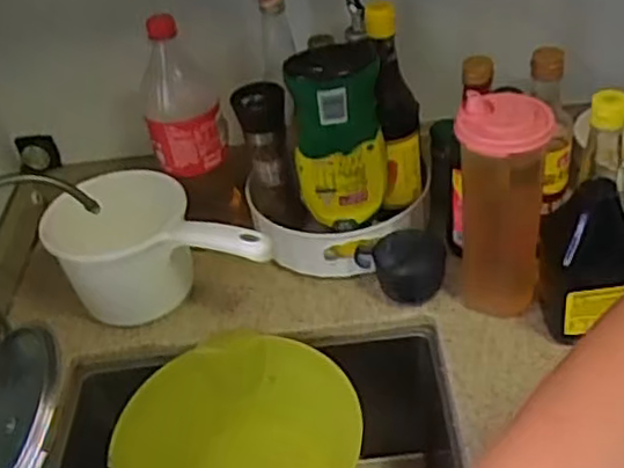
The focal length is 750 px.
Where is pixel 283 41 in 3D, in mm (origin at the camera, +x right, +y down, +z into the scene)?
(-32, -214, 832)

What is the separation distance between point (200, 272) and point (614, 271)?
461 millimetres

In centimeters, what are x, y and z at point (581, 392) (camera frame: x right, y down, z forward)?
(13.9, 8.1, 38.0)

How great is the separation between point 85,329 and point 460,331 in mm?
407

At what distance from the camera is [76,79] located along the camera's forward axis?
91.7cm

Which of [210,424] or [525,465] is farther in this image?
[210,424]

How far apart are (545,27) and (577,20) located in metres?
0.038

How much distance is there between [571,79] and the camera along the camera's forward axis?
1.023 meters

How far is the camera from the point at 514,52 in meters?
0.992

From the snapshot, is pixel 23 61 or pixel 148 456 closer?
pixel 148 456

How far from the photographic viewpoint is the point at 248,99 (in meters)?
0.813

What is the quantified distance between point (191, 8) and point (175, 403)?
46.4cm

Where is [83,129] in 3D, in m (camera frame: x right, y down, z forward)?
(-0.293, -0.135, 0.971)

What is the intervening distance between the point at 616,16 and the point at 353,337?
0.528 m

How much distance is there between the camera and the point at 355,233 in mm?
817

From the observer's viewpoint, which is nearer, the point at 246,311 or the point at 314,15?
the point at 246,311

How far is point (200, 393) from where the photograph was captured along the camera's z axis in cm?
79.6

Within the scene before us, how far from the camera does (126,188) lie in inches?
32.46

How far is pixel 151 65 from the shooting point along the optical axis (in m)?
0.920

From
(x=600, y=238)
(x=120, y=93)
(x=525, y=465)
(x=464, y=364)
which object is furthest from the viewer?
(x=120, y=93)

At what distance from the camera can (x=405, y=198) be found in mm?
857

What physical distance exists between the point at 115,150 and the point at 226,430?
1.354 ft

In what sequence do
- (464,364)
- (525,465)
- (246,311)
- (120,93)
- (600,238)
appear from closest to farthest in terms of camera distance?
(525,465) → (600,238) → (464,364) → (246,311) → (120,93)
